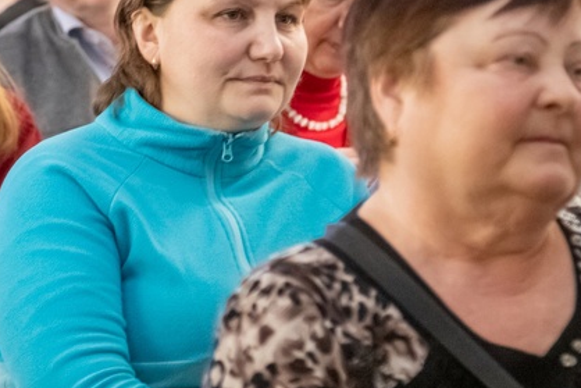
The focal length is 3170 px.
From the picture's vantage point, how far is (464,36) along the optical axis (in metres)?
2.98

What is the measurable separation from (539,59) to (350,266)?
26 cm

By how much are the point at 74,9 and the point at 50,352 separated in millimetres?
3107

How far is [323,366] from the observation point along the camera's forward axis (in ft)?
9.47

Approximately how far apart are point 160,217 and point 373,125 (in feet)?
2.76

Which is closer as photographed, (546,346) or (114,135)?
(546,346)

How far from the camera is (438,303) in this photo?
2966 millimetres

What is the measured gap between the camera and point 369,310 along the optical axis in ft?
9.67

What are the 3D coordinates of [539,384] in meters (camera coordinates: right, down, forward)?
(0.23, 0.18, 2.97)

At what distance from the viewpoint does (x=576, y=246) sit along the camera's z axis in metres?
3.19

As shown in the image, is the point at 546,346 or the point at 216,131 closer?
the point at 546,346

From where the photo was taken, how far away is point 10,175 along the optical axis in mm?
4009

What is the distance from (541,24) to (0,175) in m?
2.42

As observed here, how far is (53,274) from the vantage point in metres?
3.75

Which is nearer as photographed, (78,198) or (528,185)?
(528,185)

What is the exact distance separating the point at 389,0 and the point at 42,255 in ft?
2.74

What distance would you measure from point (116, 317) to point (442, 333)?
0.91 metres

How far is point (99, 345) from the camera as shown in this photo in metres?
3.69

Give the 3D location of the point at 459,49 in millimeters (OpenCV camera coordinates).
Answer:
(159, -136, 2987)

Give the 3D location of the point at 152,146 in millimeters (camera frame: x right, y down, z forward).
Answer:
(-176, -60, 4022)

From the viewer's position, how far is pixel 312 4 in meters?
5.22
